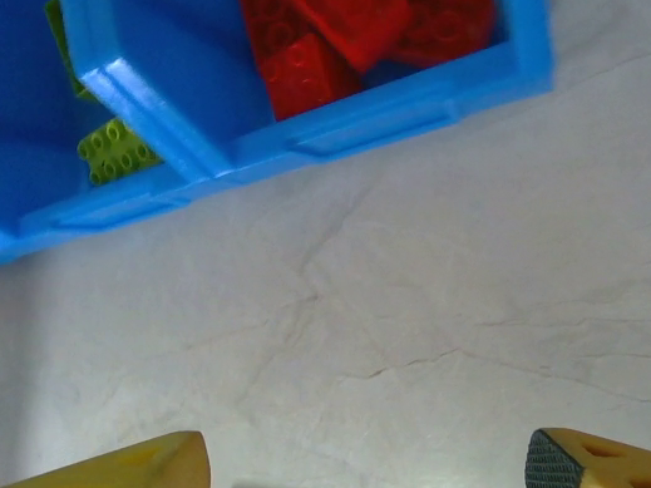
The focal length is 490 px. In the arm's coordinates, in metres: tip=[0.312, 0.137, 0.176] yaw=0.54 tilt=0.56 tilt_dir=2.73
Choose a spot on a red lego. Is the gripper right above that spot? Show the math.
Red lego: at (454, 21)
Spot straight below the gripper: (478, 335)
Gap right in the image ≈ -0.004 m
Gap up in the image ≈ 0.143 m
Image right, in the arm's axes = (cos(yaw), sin(yaw)) = (cos(0.54), sin(0.54)) = (0.858, 0.514)
Image up, in the arm's axes = (-sin(yaw), cos(yaw)) = (-0.514, 0.858)
Move = gap right · image right + gap up · image up = -0.004 · (0.858, 0.514) + 0.143 · (-0.514, 0.858) = (-0.077, 0.121) m
New position = tip + move = (0.312, 0.137) + (-0.077, 0.121) = (0.235, 0.258) m
Distance to move = √((-0.077)² + 0.121²) = 0.143 m
Lined up (within 0.02 m)? 0.143 ≥ 0.02, so no
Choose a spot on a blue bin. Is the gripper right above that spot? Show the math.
Blue bin: at (158, 43)
Spot straight below the gripper: (478, 335)
Gap right in the image ≈ -0.108 m
Gap up in the image ≈ 0.124 m
Image right, in the arm's axes = (cos(yaw), sin(yaw)) = (cos(0.54), sin(0.54)) = (0.858, 0.514)
Image up, in the arm's axes = (-sin(yaw), cos(yaw)) = (-0.514, 0.858)
Move = gap right · image right + gap up · image up = -0.108 · (0.858, 0.514) + 0.124 · (-0.514, 0.858) = (-0.156, 0.051) m
New position = tip + move = (0.312, 0.137) + (-0.156, 0.051) = (0.156, 0.188) m
Distance to move = √((-0.156)² + 0.051²) = 0.164 m
Lined up (within 0.02 m)? 0.164 ≥ 0.02, so no
